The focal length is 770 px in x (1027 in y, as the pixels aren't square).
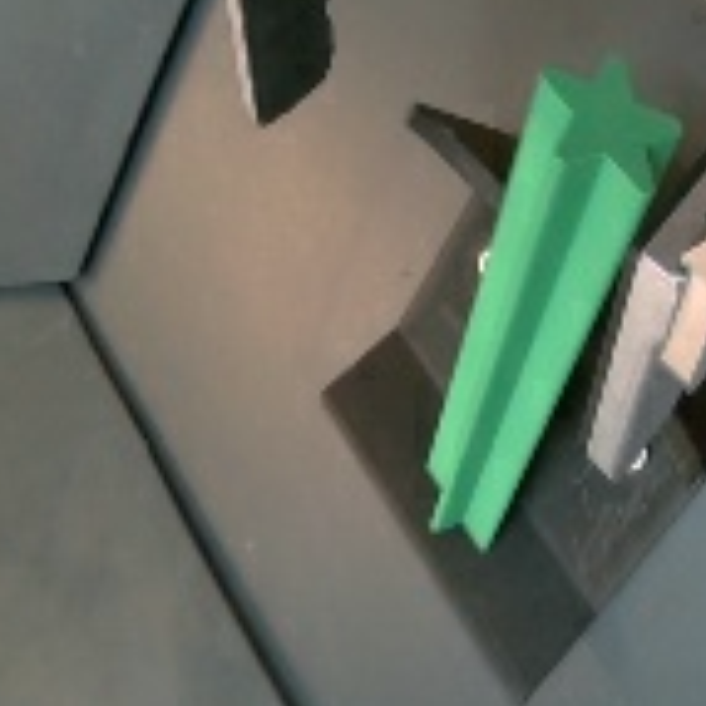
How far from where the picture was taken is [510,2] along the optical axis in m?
0.298

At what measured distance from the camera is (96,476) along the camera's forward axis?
1.389 feet

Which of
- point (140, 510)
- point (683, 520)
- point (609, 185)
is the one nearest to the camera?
point (609, 185)

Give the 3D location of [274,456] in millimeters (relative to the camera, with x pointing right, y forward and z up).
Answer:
(-38, 384, -39)

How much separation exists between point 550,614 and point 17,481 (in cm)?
29.1

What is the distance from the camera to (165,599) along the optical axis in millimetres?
398

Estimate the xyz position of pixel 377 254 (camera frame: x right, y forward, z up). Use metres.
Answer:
(0.011, 0.341, 0.032)

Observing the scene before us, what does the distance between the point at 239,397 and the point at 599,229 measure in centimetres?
24.7

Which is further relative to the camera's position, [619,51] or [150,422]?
[150,422]

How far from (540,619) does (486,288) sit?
109 millimetres

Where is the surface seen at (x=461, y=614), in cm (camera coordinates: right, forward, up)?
(4.1, 28.4, -7.3)

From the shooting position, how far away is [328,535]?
0.367 metres

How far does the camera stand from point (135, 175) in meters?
0.430

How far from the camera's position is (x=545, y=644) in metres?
0.279

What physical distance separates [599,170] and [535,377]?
0.194ft

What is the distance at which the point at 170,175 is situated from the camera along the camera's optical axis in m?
0.415

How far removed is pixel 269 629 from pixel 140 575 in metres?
0.070

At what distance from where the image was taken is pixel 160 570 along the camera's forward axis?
40.3 cm

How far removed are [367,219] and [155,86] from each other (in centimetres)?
14.6

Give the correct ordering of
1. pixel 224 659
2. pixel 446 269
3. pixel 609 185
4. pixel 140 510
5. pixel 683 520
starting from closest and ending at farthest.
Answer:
pixel 609 185, pixel 683 520, pixel 446 269, pixel 224 659, pixel 140 510

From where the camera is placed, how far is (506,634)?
0.280 metres

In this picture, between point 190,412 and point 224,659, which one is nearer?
point 224,659

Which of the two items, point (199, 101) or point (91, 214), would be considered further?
point (91, 214)
